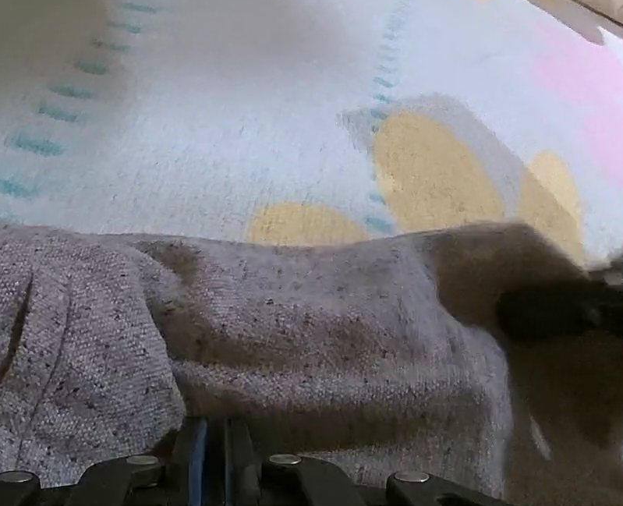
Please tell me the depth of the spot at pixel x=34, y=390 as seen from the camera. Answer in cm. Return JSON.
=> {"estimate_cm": 13.3}
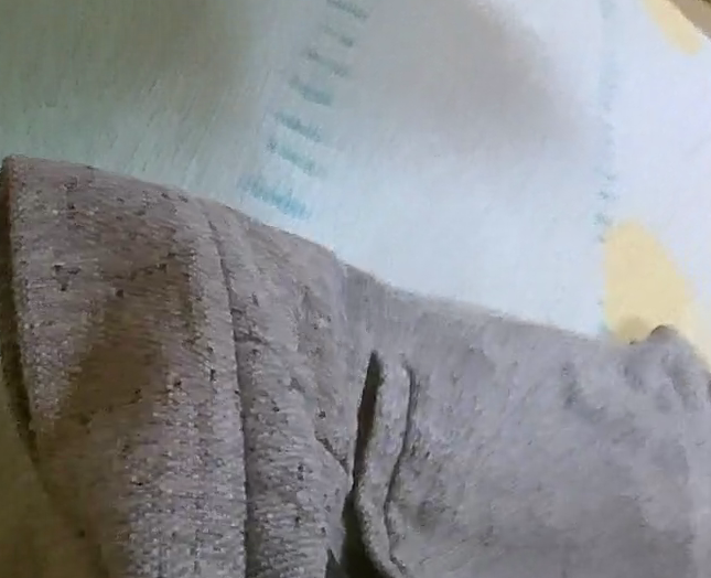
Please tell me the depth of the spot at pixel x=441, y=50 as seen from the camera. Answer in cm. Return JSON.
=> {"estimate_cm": 40.4}
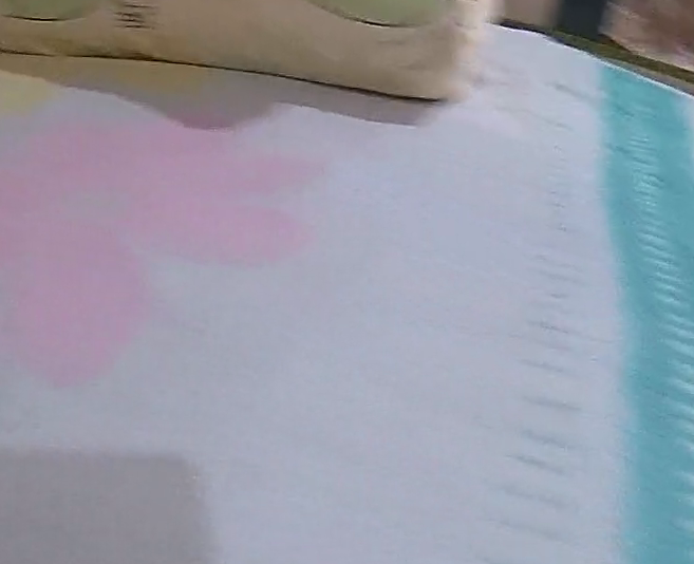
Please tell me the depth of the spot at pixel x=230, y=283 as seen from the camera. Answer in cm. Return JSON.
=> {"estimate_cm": 37.9}
